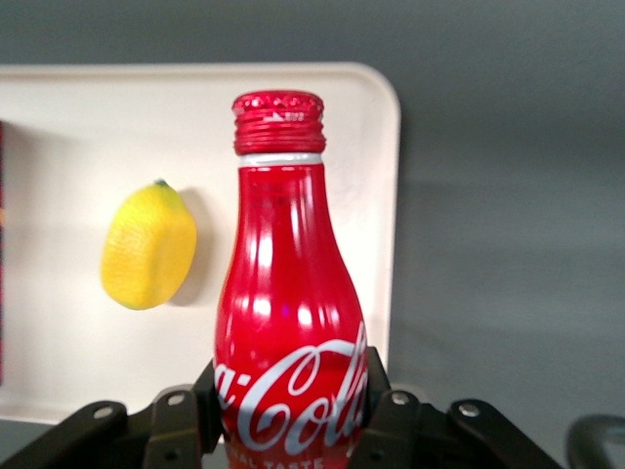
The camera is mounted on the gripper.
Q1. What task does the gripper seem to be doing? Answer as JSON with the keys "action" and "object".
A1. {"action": "holding", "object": "red bottle"}

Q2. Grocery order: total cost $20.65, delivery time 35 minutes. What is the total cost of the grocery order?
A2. The total cost of the grocery order is $20.65.

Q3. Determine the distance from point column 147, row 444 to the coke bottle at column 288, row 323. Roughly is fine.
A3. 0.04 m.

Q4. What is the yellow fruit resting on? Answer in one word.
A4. Tray

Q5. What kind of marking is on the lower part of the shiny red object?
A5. White cursive lettering

